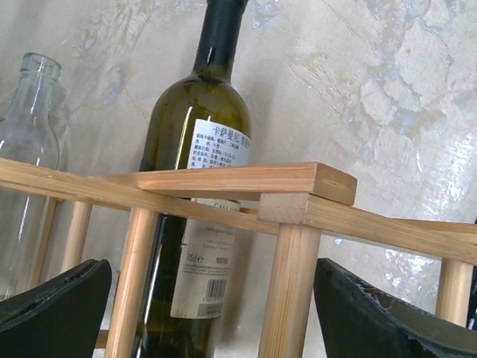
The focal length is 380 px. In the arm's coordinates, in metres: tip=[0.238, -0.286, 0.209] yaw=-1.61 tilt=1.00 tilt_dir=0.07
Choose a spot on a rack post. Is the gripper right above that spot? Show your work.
Rack post: pixel (287, 306)
Going straight down, the gripper lands at: (253, 266)
Gap right in the image: about 0.030 m
Gap up in the image: about -0.010 m
Image right, in the arm's axes = (cos(yaw), sin(yaw)) = (cos(-1.61), sin(-1.61)) = (-0.039, -0.999)
Image up, in the arm's axes = (-sin(yaw), cos(yaw)) = (0.999, -0.039)
Move = gap right * image right + gap up * image up = 0.030 * (-0.039, -0.999) + (-0.010) * (0.999, -0.039) = (-0.011, -0.030) m
Target = tip + move = (0.238, -0.286) + (-0.011, -0.030) = (0.227, -0.316) m
Distance to move = sqrt((-0.011)^2 + (-0.030)^2) = 0.032 m
Lined up (within 0.02 m)? 0.032 >= 0.02, so no
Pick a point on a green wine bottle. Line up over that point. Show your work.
Green wine bottle: pixel (205, 258)
Going straight down, the gripper lands at: (253, 266)
Gap right in the image: about -0.020 m
Gap up in the image: about 0.005 m
Image right, in the arm's axes = (cos(yaw), sin(yaw)) = (cos(-1.61), sin(-1.61)) = (-0.039, -0.999)
Image up, in the arm's axes = (-sin(yaw), cos(yaw)) = (0.999, -0.039)
Move = gap right * image right + gap up * image up = -0.020 * (-0.039, -0.999) + 0.005 * (0.999, -0.039) = (0.006, 0.020) m
Target = tip + move = (0.238, -0.286) + (0.006, 0.020) = (0.244, -0.266) m
Distance to move = sqrt(0.006^2 + 0.020^2) = 0.021 m
Lined up before the move (within 0.02 m)? 0.021 >= 0.02, so no
